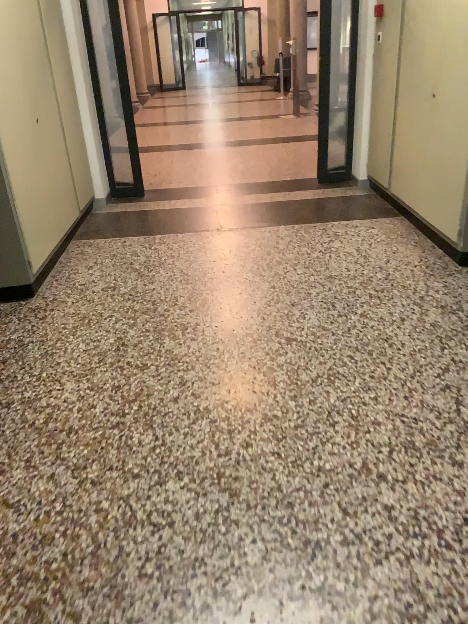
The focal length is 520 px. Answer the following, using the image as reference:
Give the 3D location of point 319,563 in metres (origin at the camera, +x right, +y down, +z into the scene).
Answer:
(0.25, 0.74, 1.50)

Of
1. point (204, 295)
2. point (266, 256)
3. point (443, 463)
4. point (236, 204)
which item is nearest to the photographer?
point (443, 463)

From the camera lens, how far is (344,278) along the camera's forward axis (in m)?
3.22

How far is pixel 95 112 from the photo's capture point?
4.87 m

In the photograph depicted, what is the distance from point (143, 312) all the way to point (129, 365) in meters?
0.55

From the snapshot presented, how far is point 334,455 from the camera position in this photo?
1.87 metres

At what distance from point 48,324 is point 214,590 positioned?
1892 mm

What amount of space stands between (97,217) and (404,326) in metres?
3.00

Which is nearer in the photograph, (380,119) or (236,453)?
(236,453)

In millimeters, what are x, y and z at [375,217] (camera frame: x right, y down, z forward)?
(1166, -723, 4242)

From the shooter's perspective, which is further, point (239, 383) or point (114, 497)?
point (239, 383)

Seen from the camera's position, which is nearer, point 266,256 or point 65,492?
point 65,492

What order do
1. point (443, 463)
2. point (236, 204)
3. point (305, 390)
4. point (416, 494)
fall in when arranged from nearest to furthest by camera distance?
point (416, 494) < point (443, 463) < point (305, 390) < point (236, 204)

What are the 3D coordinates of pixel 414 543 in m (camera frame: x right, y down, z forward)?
(0.54, 0.70, 1.53)

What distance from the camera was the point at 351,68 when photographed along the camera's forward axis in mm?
4840

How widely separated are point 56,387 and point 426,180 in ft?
8.97

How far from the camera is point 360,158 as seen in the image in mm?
4918

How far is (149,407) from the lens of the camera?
7.21 feet

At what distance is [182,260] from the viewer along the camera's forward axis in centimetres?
363

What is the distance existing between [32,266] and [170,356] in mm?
1210

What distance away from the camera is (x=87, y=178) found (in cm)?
468

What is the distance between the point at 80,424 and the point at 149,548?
70cm

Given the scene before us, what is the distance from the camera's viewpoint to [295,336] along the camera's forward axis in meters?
2.63
